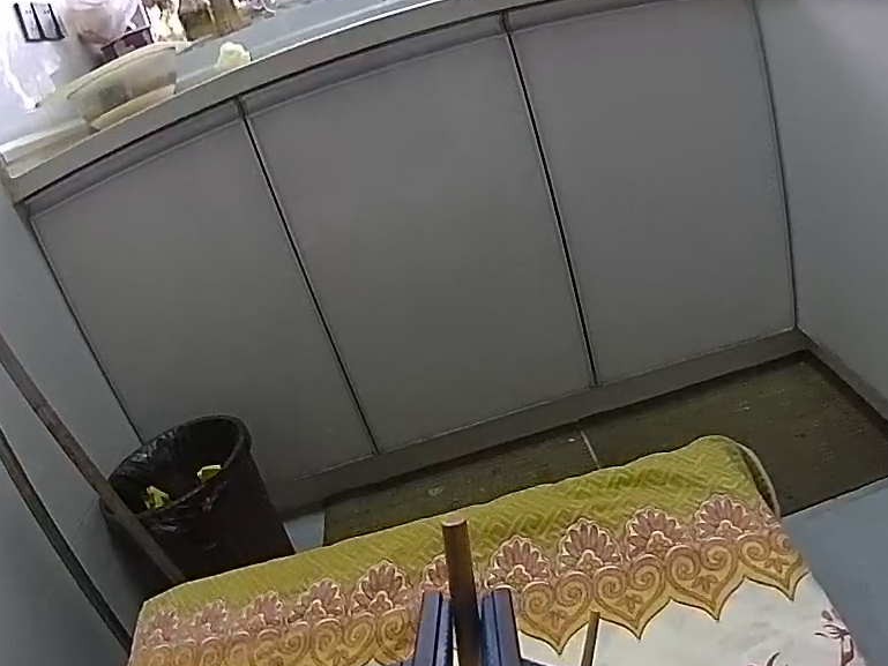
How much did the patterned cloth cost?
Can't tell from the photo.
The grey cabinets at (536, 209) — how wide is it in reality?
Approximately 393 mm.
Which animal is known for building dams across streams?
Beavers are known for building dams across streams.
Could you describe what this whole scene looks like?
It's a tilted view of a room with a row of plain grey cabinet doors under a counter holding a bowl and other items. A dark bin with a black liner stands at the left, near some long poles. In the foreground, a green, gold and white patterned cloth covers a surface, and a gripper holds a brown stick above it.
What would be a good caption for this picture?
A gripper holds a brown stick over a patterned cloth in front of grey cabinets.
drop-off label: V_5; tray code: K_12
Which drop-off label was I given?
V_5
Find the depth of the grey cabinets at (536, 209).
1053 mm from the camera.
